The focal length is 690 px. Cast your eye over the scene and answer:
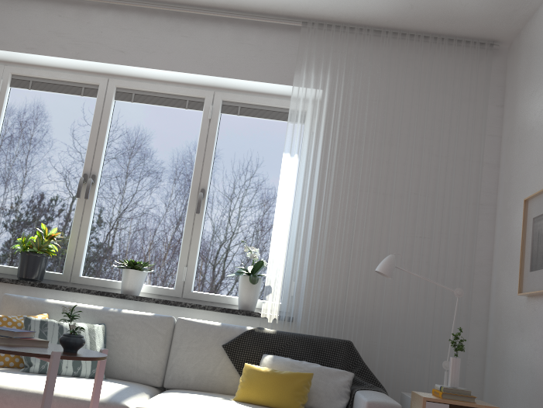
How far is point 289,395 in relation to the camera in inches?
135

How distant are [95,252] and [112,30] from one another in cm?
152

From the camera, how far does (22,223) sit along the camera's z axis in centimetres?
473

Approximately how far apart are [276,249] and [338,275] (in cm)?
42

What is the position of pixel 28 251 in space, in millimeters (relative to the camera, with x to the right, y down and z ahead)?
(-1559, 305, 4422)

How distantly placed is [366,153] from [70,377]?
2225 mm

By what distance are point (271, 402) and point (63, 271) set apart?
191 cm

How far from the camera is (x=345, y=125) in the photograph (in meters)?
4.44

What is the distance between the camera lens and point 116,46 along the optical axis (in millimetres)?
4670

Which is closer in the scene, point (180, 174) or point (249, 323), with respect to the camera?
point (249, 323)

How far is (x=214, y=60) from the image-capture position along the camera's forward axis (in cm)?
464

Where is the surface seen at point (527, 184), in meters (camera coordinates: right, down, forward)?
(1.44, -0.11, 3.85)

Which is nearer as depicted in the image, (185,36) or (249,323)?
(249,323)

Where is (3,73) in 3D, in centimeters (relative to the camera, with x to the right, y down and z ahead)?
(-191, -93, 488)

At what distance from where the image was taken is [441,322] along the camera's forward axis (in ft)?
13.9

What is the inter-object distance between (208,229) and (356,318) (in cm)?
118

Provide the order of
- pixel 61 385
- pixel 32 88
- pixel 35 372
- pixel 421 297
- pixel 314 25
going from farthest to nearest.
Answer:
pixel 32 88, pixel 314 25, pixel 421 297, pixel 35 372, pixel 61 385

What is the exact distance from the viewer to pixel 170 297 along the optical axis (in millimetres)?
4590

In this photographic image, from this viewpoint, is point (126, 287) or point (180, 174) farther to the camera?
point (180, 174)

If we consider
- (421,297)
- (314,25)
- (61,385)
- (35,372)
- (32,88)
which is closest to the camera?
(61,385)

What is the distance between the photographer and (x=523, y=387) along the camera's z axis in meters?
3.53

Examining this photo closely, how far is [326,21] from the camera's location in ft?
15.0

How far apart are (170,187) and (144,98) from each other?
672 millimetres
